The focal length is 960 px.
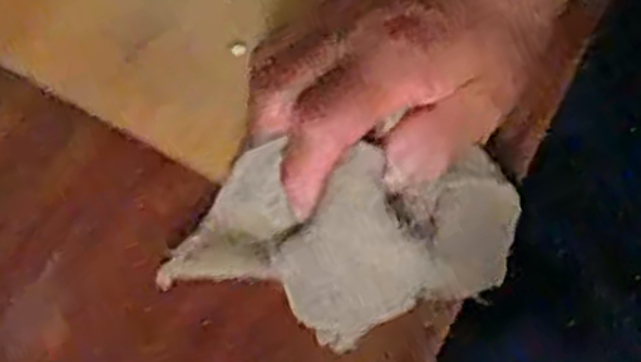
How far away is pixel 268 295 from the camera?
415 mm

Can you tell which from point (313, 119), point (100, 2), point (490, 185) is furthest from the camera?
point (100, 2)

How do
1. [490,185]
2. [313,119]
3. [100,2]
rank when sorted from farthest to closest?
[100,2] > [490,185] > [313,119]

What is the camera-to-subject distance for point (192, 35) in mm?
436

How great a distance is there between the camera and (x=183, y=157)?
1.374 feet

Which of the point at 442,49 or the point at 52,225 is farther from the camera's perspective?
the point at 52,225

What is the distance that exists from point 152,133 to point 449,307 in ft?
0.49

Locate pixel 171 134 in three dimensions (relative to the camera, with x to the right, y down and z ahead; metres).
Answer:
(-0.065, -0.020, 0.421)

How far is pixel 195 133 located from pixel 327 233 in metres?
0.09

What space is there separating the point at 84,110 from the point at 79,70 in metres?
0.02

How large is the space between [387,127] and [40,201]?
165 mm

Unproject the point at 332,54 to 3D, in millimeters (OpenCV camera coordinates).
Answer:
(5, -49, 370)

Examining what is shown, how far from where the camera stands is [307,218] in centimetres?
37.0

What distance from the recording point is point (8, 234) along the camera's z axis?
43.0cm

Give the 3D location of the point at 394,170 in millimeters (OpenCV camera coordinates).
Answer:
(29, -4, 372)

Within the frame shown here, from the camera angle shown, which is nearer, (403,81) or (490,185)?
(403,81)

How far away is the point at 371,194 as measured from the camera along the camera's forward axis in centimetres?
35.8

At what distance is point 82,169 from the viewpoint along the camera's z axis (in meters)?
0.43

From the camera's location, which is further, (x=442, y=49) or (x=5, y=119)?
(x=5, y=119)

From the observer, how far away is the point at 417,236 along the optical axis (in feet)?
1.22

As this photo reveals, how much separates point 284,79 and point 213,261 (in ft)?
0.30

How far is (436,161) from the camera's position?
0.38m

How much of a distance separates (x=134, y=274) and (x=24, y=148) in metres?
0.08
